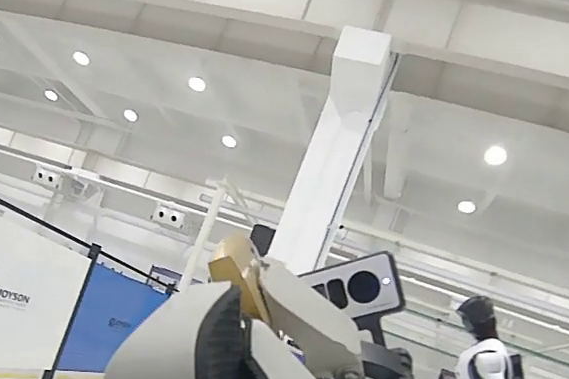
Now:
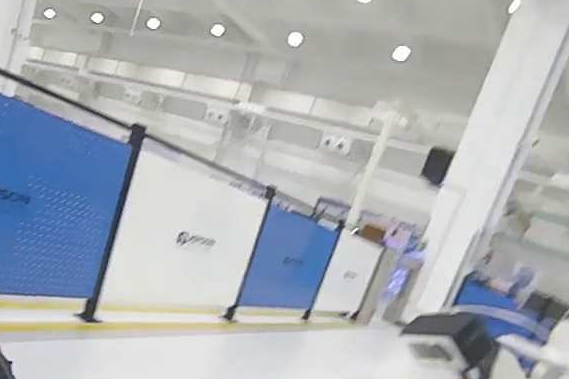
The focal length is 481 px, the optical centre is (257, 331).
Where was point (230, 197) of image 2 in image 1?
[48, 252]
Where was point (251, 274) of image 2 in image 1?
[71, 336]
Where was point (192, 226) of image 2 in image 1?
[1, 280]
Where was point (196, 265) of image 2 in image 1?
[5, 324]
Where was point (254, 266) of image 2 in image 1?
[75, 327]
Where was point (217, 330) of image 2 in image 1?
out of view
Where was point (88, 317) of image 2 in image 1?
out of view
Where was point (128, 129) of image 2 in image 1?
out of view
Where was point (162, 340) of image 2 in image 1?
out of view
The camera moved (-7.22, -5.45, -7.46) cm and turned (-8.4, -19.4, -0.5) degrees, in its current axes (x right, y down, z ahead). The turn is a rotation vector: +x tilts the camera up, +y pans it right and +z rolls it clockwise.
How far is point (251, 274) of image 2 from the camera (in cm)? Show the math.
Match in image 1: (71, 336)
Lens distortion: small
Corrected for the turn = (71, 336) rotated by (8.4, 19.4, 0.5) degrees = (242, 266)
Parallax in x = 242 - 251 = -9 px, too small to triangulate
Depth by eye ~ 399.7 cm
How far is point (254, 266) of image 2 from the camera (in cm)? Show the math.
Match in image 1: (75, 327)
Lens distortion: small
Corrected for the turn = (75, 327) rotated by (8.4, 19.4, 0.5) degrees = (245, 257)
Parallax in x = 245 - 254 = -9 px, too small to triangulate
Depth by eye ~ 399.2 cm
